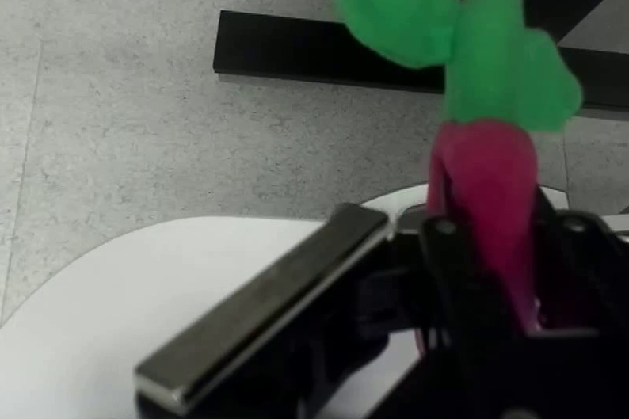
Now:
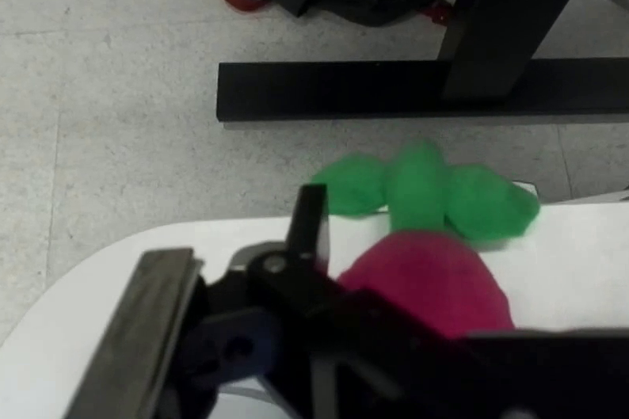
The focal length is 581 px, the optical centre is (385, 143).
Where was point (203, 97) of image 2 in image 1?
[199, 44]
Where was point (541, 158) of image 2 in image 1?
[542, 148]
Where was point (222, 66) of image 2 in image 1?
[223, 13]
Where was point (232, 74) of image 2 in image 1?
[233, 24]
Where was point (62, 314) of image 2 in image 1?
[63, 304]
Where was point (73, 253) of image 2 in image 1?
[47, 194]
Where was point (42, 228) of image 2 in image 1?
[15, 164]
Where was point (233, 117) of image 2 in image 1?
[229, 69]
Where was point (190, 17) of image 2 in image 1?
out of view
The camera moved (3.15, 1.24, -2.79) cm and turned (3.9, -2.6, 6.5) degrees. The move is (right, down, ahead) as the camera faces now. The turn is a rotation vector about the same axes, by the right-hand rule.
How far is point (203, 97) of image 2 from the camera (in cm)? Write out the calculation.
In image 1: (199, 44)
Lens distortion: small
With the camera's turn undone = (199, 44) rotated by (-3.9, 2.6, -6.5) degrees = (221, 105)
Shift in x = 221 - 203 = 18 px
Pixels from centre = 221 - 385 = -164 px
Depth = (focal length * move right - pixels from centre * move ahead) / shift = (581 * 3.15 - (-164) * (-2.79)) / 18 = (1830.15 - 457.56) / 18 = 1372.59 / 18 = 76.3 cm
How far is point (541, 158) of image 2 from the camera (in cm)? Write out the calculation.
In image 1: (542, 148)
Lens distortion: small
With the camera's turn undone = (542, 148) rotated by (-3.9, 2.6, -6.5) degrees = (573, 168)
Shift in x = 573 - 541 = 32 px
Pixels from centre = 573 - 385 = 188 px
Depth = (focal length * move right - pixels from centre * move ahead) / shift = (581 * 3.15 - 188 * (-2.79)) / 32 = (1830.15 - (-524.52)) / 32 = 2354.67 / 32 = 73.6 cm
